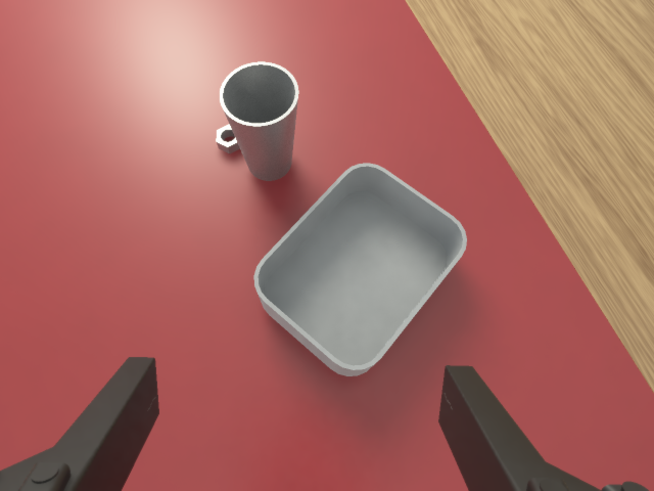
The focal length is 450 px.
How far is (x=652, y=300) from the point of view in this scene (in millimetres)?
1238

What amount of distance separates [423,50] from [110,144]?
38.2cm

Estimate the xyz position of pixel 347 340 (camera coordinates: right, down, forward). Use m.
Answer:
(0.019, 0.087, 0.419)

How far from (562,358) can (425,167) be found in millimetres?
225

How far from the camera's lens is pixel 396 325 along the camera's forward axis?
1.398ft

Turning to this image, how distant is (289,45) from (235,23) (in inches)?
3.10

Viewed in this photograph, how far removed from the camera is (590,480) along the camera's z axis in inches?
15.29

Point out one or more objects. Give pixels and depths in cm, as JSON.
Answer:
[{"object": "bin", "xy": [359, 267], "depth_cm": 44.6}, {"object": "cup", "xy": [262, 103], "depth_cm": 44.1}, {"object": "nut", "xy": [226, 145], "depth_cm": 48.0}]

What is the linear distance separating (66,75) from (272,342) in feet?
1.345

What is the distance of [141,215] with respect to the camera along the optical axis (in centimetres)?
46.1

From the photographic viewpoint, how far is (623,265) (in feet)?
4.169

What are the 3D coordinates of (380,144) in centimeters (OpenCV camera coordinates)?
(5.8, -11.0, 50.2)

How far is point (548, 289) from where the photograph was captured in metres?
0.447

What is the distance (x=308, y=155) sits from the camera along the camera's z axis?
49.4cm

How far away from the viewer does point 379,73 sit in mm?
538
